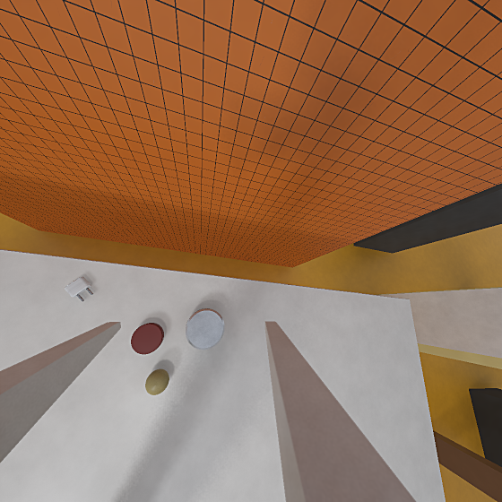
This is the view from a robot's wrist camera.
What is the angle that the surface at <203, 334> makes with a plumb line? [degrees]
90

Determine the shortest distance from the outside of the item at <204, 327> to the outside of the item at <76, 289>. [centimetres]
20.6

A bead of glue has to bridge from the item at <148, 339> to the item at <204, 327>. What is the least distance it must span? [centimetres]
4.7

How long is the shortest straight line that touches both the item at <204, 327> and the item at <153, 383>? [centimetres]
6.6

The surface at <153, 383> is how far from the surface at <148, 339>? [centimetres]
8.1

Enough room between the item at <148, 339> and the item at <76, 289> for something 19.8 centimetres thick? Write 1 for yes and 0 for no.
0

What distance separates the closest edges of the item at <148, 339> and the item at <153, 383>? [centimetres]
3.4

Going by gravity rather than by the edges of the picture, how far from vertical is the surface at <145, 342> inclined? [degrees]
90

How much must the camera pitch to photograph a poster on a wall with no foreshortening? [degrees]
68

